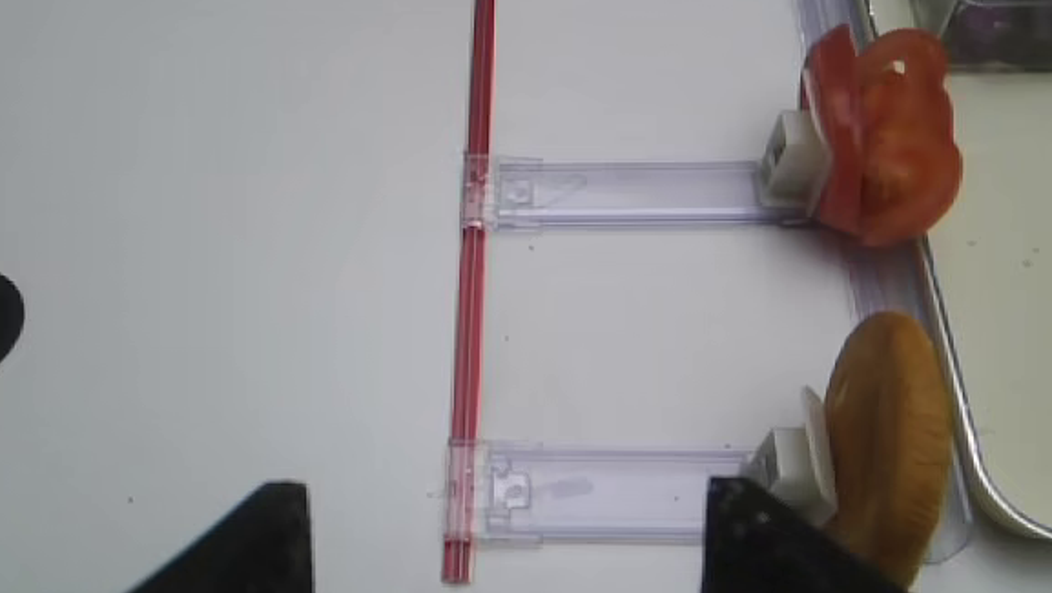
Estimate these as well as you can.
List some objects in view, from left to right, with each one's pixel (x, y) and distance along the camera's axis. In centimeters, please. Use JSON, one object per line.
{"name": "clear plastic rail", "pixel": [518, 194], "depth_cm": 40.9}
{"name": "red toy tomato", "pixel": [883, 114], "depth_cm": 36.7}
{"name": "orange toy bread", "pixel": [888, 413], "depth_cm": 25.6}

